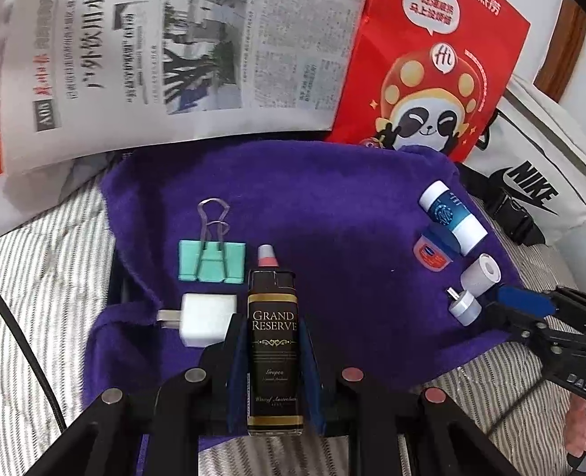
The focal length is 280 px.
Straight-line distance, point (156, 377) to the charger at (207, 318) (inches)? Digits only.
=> 1.9
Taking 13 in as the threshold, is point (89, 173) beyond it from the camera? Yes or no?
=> no
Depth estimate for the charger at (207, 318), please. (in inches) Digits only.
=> 5.2
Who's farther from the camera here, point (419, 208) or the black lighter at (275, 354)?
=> point (419, 208)
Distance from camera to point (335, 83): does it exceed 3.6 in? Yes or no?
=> yes
